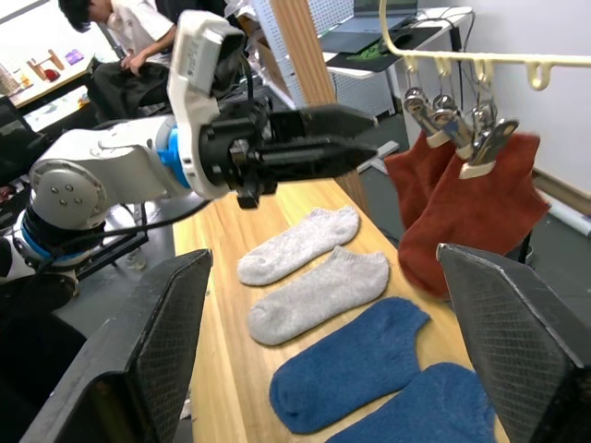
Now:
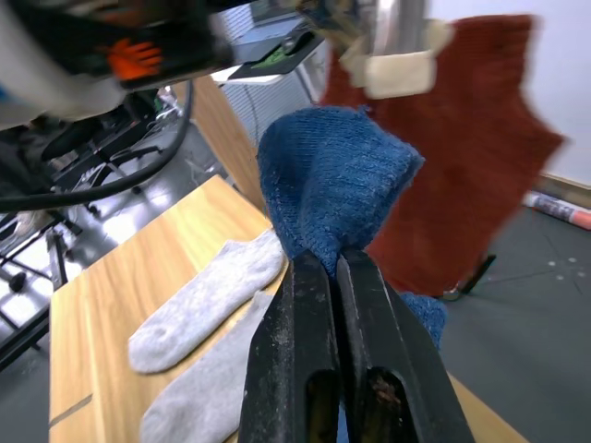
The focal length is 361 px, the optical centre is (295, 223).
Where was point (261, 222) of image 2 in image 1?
[345, 199]
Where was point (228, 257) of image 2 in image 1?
[315, 220]
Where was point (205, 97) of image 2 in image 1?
[321, 97]
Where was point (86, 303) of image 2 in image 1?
[201, 231]
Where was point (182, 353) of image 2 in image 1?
[277, 276]
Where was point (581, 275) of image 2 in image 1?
out of view
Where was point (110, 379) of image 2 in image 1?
[222, 284]
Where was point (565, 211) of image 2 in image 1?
out of view
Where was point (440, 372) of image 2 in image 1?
on the gripper
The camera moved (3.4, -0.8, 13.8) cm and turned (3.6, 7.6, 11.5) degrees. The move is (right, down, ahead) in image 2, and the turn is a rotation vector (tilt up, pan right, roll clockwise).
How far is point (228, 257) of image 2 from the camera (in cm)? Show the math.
In image 1: (315, 220)
Lens distortion: small
Corrected for the turn = (315, 220) rotated by (-3.6, -7.6, -11.5) degrees = (269, 243)
Parallax in x = 269 - 228 = 41 px
Pixels from centre = 269 - 295 = -26 px
Depth = (focal length * move right - pixels from centre * move ahead) / parallax = (361 * 3.4 - (-26) * 13.8) / 41 = (1227.4 - (-358.8)) / 41 = 1586.2 / 41 = 38.7 cm
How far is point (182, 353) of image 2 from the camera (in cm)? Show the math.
In image 1: (277, 276)
Lens distortion: small
Corrected for the turn = (277, 276) rotated by (-3.6, -7.6, -11.5) degrees = (242, 308)
Parallax in x = 242 - 182 = 60 px
Pixels from centre = 242 - 295 = -53 px
Depth = (focal length * move right - pixels from centre * move ahead) / parallax = (361 * 3.4 - (-53) * 13.8) / 60 = (1227.4 - (-731.4)) / 60 = 1958.8 / 60 = 32.6 cm
